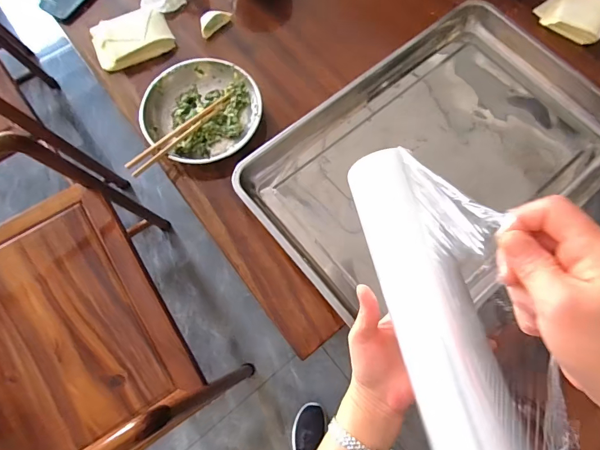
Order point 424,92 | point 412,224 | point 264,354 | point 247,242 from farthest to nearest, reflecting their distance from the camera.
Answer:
1. point 264,354
2. point 424,92
3. point 247,242
4. point 412,224

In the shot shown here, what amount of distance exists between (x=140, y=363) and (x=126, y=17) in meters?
0.67

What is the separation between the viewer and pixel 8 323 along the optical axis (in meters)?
0.79

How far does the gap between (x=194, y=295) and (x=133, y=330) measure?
15.61 inches

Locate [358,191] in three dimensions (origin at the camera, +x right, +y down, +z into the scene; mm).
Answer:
(56, -33, 363)

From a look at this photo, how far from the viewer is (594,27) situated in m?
0.67

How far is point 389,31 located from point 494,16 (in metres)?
0.18

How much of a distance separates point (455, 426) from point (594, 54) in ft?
2.56

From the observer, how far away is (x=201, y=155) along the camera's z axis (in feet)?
2.08

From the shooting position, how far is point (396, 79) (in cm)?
65.9

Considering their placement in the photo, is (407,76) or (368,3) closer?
(407,76)

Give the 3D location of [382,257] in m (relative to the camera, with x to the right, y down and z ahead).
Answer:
(0.075, 0.029, 0.342)

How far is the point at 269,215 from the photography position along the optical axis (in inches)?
22.63

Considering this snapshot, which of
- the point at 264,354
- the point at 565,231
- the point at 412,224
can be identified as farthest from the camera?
the point at 264,354

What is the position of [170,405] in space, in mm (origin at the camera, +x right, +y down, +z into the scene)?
(-205, 286, 613)

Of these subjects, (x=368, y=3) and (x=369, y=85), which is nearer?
(x=369, y=85)

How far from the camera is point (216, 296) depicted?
1197mm

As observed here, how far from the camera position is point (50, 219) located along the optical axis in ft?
2.83

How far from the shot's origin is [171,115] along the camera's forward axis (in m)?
0.64

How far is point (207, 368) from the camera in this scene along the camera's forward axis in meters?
1.13

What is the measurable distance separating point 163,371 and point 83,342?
0.562 feet

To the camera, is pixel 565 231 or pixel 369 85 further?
pixel 369 85

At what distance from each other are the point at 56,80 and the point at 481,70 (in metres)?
1.40
